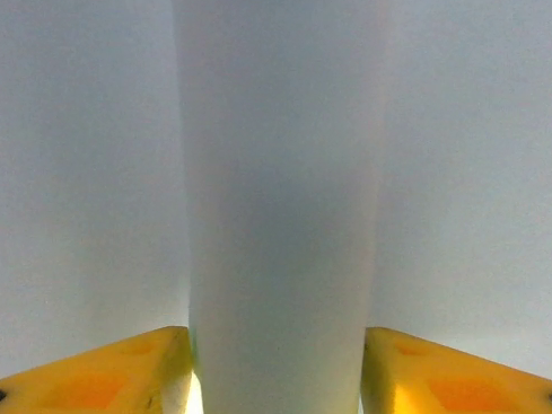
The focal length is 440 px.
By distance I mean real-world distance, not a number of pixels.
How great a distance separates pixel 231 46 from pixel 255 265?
0.04 metres

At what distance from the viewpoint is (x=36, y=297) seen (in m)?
0.10

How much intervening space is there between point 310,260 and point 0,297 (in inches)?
2.71

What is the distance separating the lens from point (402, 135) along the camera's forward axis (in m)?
0.09

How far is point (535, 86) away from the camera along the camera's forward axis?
0.299 ft

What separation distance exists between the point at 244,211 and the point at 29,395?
47mm

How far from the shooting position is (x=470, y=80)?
0.295 feet

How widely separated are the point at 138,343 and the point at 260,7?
0.218 feet

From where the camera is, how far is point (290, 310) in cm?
8.9

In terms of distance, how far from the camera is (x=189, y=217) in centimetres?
9.5

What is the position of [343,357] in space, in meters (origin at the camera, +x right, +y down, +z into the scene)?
(0.014, 0.031, 0.092)

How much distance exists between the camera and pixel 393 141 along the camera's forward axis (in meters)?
0.09

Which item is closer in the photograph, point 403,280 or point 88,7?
point 88,7

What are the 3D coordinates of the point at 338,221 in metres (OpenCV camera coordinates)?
(0.013, 0.003, 0.093)

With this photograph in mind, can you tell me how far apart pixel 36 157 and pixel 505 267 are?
4.16 inches

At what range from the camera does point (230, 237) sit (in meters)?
0.09

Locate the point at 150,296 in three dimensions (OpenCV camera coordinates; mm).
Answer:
(-28, 20, 100)

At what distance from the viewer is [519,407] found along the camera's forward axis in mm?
63

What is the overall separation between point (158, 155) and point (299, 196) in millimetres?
30

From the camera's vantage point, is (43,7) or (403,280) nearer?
(43,7)
